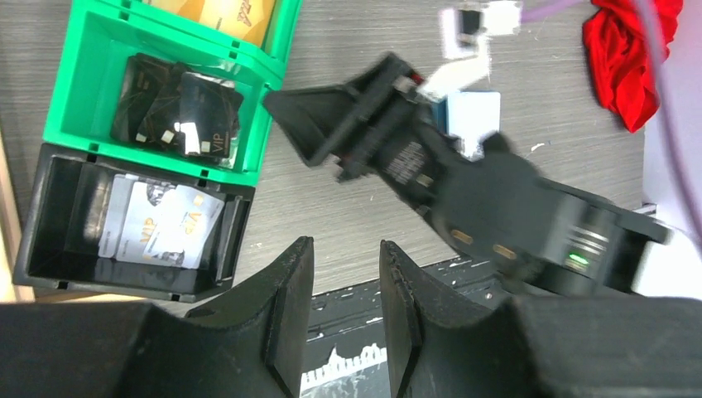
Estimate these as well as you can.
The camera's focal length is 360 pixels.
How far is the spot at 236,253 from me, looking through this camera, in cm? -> 40
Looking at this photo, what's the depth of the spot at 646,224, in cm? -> 22
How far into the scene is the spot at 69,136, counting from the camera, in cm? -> 29
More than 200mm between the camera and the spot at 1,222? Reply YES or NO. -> YES
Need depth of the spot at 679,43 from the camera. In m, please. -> 0.64
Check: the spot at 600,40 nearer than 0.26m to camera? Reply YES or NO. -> NO
